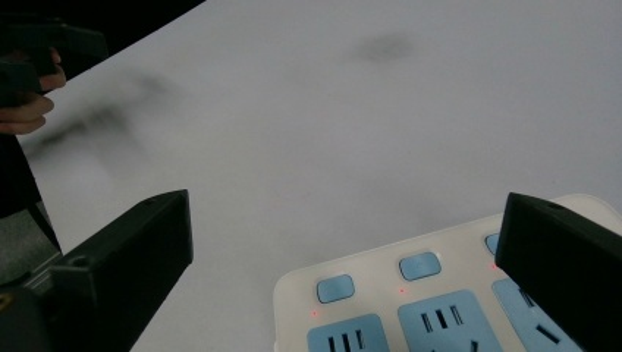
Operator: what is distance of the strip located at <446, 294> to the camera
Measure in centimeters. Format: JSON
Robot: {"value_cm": 14.0}
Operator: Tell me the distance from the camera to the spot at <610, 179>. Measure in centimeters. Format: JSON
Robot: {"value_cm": 18.0}
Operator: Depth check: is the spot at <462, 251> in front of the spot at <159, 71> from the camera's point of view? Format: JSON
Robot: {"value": true}
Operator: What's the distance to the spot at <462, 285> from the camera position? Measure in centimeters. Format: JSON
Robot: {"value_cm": 14.1}
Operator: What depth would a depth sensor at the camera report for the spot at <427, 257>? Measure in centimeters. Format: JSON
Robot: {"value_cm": 15.2}
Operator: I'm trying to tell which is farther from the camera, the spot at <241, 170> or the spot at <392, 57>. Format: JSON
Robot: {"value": "spot at <392, 57>"}
